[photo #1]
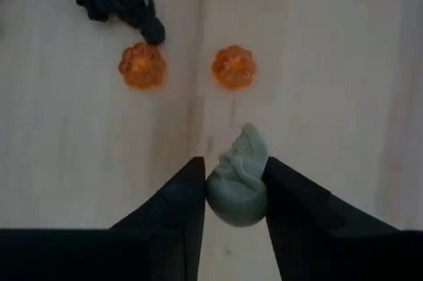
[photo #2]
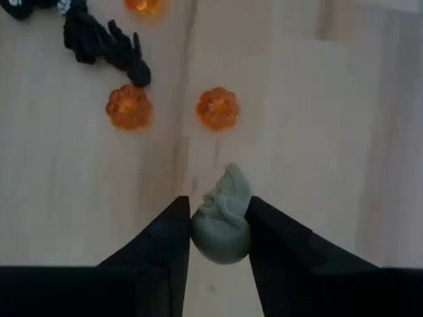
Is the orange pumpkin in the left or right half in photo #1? left
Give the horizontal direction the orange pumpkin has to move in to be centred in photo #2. right
